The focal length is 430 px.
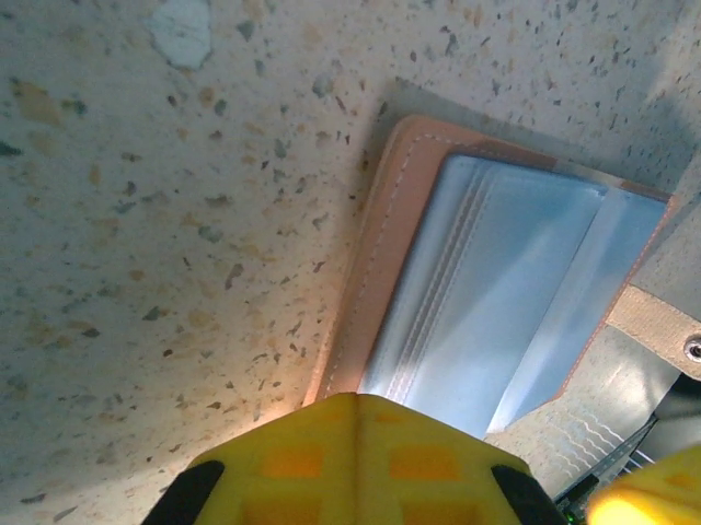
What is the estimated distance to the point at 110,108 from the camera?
51 mm

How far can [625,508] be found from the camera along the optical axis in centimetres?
9.8

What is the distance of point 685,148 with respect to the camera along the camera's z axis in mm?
170

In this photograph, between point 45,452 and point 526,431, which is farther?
point 526,431

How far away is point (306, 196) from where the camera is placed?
2.90 inches

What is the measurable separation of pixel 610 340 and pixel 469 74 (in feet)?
0.728

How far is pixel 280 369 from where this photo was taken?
0.090 meters

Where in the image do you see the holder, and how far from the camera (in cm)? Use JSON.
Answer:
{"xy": [482, 284], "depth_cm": 10.0}

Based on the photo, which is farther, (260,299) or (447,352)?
(447,352)

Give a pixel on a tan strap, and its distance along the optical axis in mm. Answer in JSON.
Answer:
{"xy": [657, 323], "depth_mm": 184}

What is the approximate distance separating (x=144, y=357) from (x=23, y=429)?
0.062 feet

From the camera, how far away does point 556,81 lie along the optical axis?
0.100 m

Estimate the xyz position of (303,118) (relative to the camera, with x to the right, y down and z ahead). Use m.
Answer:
(-0.007, -0.022, 0.067)

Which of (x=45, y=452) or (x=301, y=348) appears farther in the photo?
(x=301, y=348)

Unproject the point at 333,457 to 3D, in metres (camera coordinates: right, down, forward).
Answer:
(-0.003, 0.030, 0.065)

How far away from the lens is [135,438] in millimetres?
76

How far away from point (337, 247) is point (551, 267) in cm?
6.7

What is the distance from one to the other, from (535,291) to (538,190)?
0.113ft

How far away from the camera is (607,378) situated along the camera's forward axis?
0.955 feet
